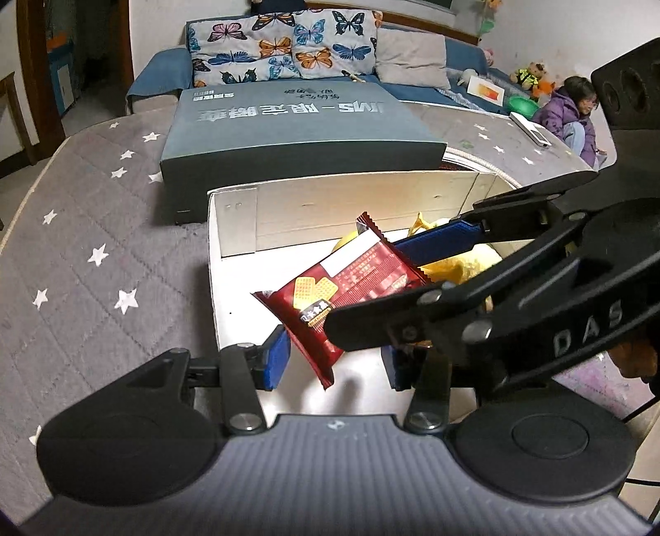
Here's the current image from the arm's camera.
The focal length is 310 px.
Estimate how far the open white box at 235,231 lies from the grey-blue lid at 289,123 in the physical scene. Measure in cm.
12.3
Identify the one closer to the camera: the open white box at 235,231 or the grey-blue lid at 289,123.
open white box
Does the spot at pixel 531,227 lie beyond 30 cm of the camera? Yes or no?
No
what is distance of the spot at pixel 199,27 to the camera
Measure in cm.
120.0
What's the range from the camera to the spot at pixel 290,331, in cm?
14.4
